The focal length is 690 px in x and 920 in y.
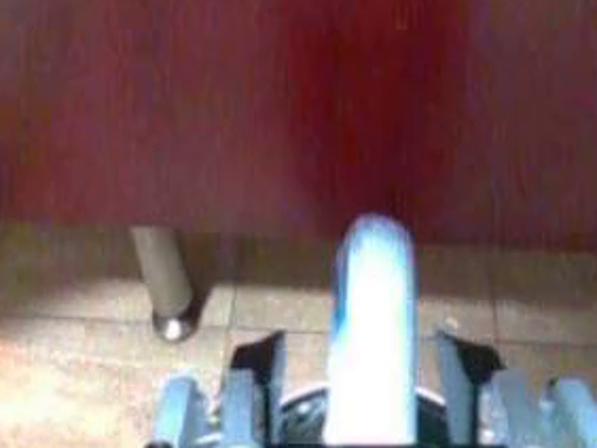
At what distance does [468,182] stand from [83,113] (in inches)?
12.13

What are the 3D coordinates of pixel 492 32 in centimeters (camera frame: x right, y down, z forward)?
(13.2, -9.8, 45.7)

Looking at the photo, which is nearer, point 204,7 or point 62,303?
point 204,7

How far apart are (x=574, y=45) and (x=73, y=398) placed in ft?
1.906

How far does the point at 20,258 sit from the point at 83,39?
43.3 cm

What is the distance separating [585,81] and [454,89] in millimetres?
92

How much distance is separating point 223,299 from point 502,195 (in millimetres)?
374

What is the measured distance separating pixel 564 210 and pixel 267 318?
1.187 feet

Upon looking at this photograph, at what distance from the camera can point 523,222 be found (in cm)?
57.8

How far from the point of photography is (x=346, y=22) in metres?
0.461

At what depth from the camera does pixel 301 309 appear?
80.6cm

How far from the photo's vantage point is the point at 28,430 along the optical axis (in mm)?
753

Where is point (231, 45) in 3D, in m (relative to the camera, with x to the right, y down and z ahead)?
(-0.047, -0.095, 0.483)

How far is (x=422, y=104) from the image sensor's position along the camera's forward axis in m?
0.504

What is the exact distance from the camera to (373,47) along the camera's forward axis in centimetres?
47.3

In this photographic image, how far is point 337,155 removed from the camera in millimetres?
544

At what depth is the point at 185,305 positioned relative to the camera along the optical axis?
0.776 metres

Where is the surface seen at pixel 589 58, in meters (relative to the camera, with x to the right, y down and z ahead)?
(0.202, -0.086, 0.462)

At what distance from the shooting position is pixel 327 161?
0.550 metres
